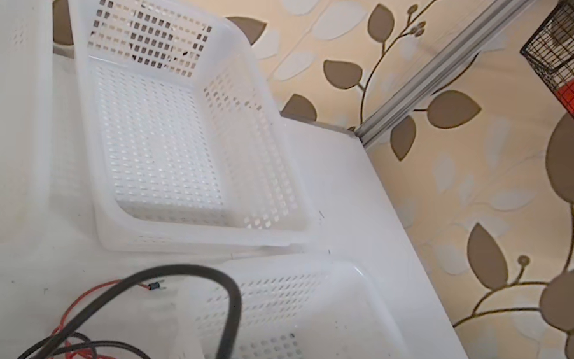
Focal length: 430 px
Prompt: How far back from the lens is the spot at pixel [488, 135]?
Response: 84.7 centimetres

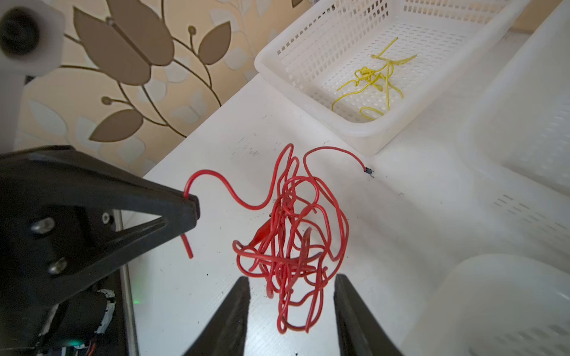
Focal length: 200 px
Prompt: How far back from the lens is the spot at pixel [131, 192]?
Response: 10.5 centimetres

